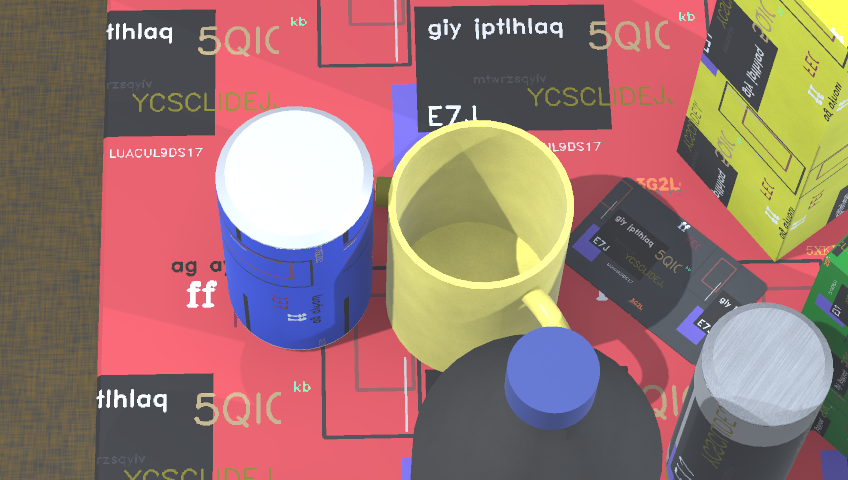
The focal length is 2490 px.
<question>What's the distance to the can at (751, 396) from the camera position in millimeters?</question>
<answer>989 millimeters or so.</answer>
<question>What's the distance to the card at (659, 268) from the camera position in millimeters?</question>
<answer>1157 millimeters or so.</answer>
<question>What's the distance to the spot at (276, 195) from the camera position in millimeters?</question>
<answer>1034 millimeters or so.</answer>
